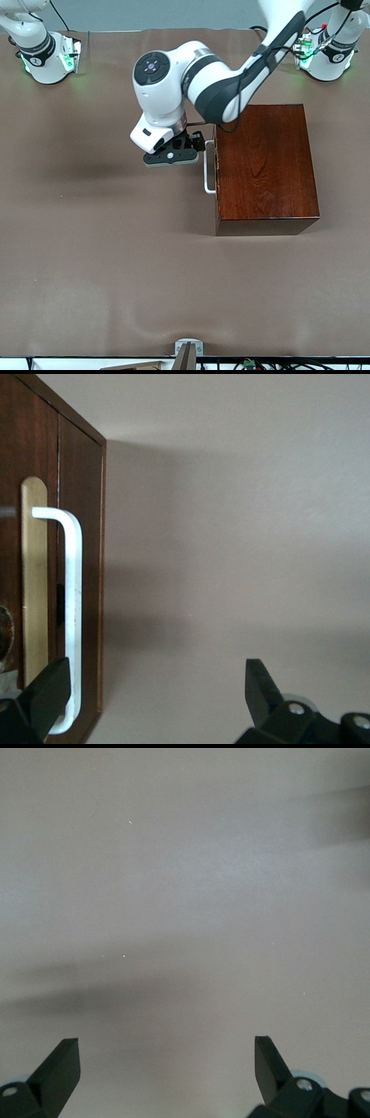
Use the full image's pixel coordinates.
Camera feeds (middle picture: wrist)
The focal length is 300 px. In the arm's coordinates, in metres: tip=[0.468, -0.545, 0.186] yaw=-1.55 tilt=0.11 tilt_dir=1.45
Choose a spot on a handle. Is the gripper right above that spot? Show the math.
Handle: pixel (70, 605)
Where the gripper would land: (186, 602)
Offset right in the picture ≈ -0.067 m
Offset up in the picture ≈ 0.029 m
Picture right, in the arm's axes = (cos(yaw), sin(yaw)) = (cos(-1.55), sin(-1.55)) = (0.021, -1.000)
Picture up, in the arm's axes = (-sin(yaw), cos(yaw)) = (1.000, 0.021)
Move = offset right × picture right + offset up × picture up = -0.067 × (0.021, -1.000) + 0.029 × (1.000, 0.021) = (0.028, 0.068) m
New position = tip + move = (0.468, -0.545) + (0.028, 0.068) = (0.496, -0.477) m
Length of the move = √(0.028² + 0.068²) = 0.074 m
Lined up (within 0.02 m)? 0.074 ≥ 0.02, so no
